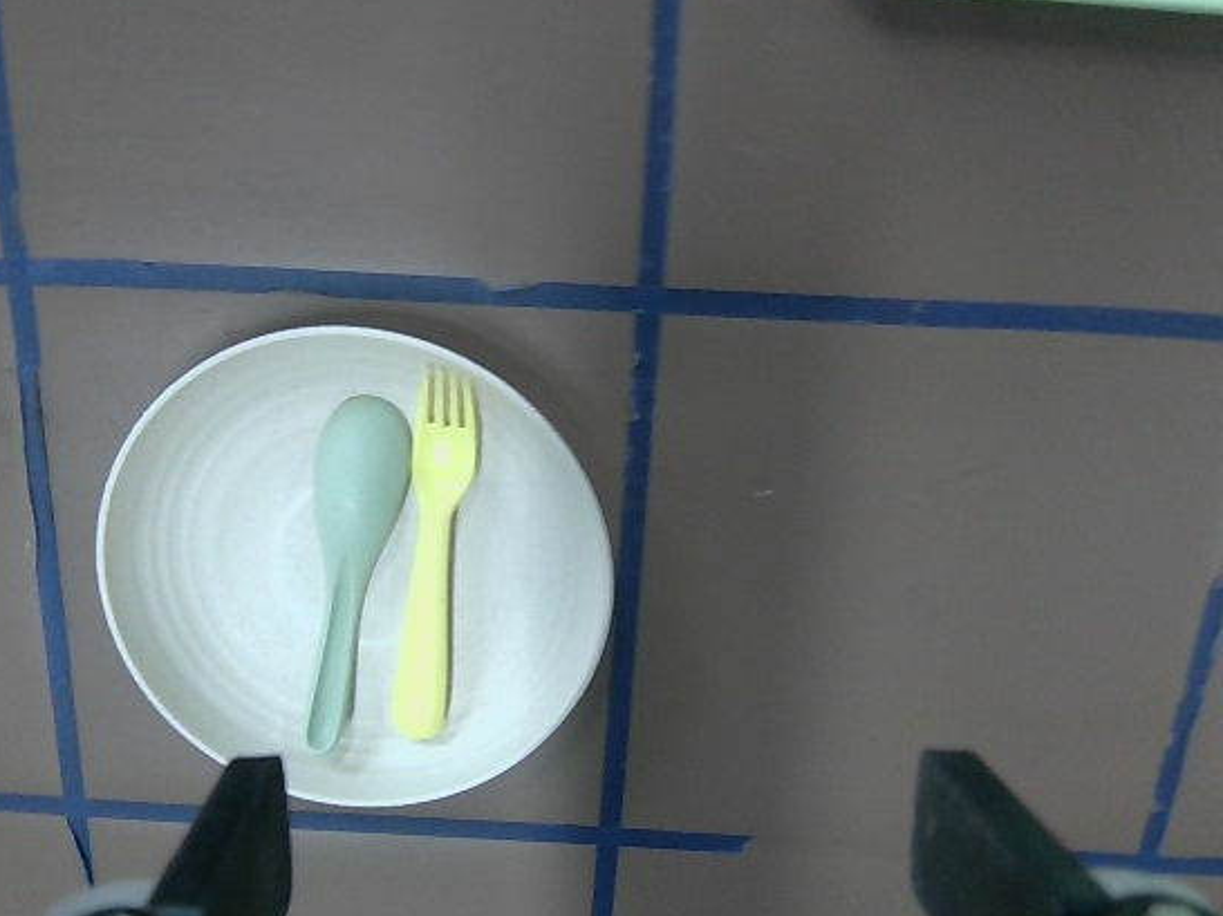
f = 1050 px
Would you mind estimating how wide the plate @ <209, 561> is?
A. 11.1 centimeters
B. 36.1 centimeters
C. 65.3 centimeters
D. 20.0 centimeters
D. 20.0 centimeters
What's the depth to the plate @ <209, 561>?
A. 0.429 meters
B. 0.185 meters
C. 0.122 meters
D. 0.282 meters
A. 0.429 meters
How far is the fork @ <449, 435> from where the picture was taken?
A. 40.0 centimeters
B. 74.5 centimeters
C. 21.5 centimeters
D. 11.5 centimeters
A. 40.0 centimeters
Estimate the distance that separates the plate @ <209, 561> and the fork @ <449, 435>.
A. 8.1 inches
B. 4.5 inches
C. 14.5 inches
B. 4.5 inches
